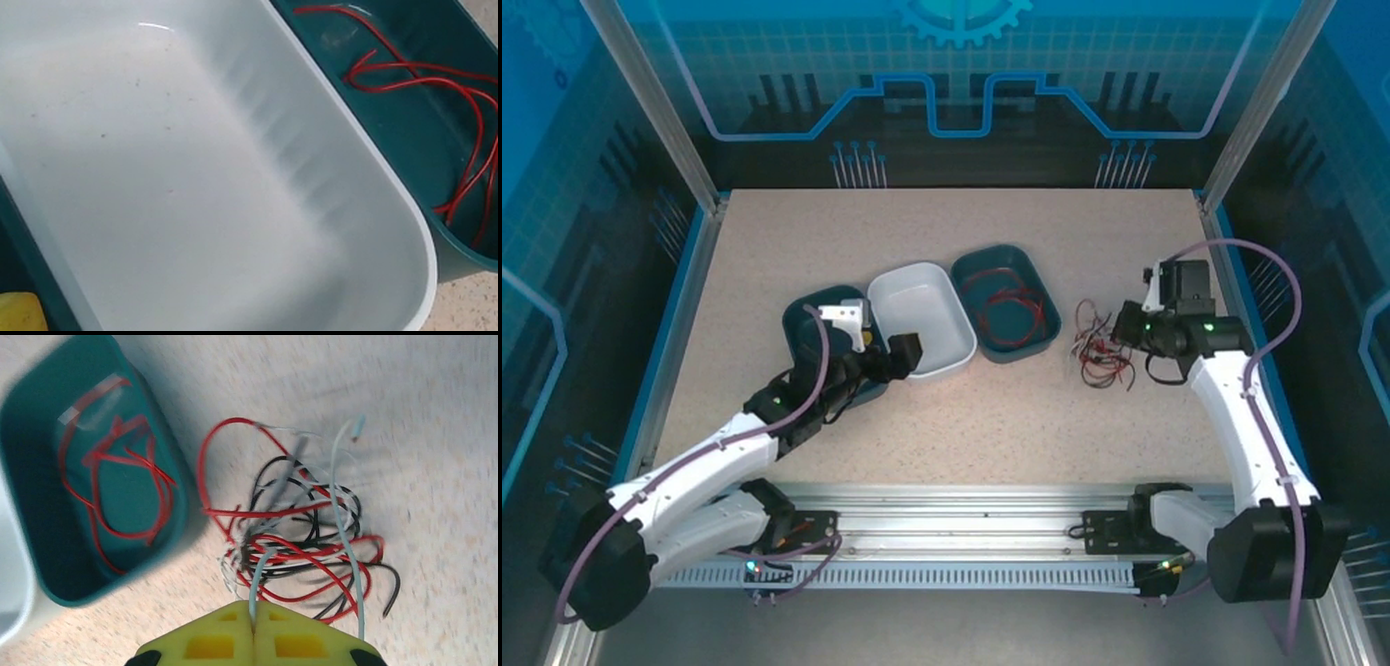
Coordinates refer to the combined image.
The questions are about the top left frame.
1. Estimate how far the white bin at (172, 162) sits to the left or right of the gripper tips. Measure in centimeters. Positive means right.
-7.1
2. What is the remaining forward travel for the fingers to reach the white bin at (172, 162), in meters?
0.178
